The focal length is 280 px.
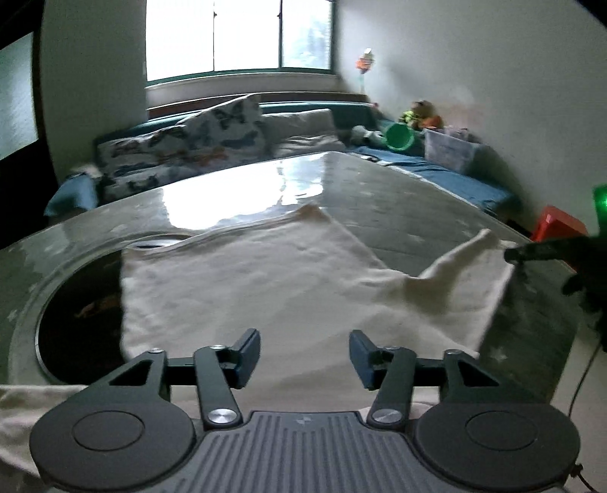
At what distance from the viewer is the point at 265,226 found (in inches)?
14.82

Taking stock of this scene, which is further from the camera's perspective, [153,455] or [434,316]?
[434,316]

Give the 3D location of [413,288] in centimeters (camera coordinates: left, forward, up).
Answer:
(-10.4, 26.5, -2.0)

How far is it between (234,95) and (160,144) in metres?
0.959

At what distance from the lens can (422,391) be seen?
0.585ft

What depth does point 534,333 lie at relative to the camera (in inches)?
8.98

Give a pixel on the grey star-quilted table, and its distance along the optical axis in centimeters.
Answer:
(398, 197), 49.4 centimeters

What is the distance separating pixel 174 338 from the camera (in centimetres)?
22.5

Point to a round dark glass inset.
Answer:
(76, 314)

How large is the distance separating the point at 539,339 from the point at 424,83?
2.459m

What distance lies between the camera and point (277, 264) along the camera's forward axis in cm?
30.8

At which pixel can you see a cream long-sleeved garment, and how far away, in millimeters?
[266, 280], 288 millimeters

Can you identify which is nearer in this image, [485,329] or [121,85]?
[485,329]

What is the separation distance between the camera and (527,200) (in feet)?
4.946

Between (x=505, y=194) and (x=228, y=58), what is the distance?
2.689 meters

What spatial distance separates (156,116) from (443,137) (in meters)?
2.155

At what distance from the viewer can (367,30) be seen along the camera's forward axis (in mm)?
2072

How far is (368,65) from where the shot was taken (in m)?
2.061

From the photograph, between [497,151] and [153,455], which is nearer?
[153,455]

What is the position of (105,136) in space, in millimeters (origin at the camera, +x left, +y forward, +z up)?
(1374, 1411, 899)
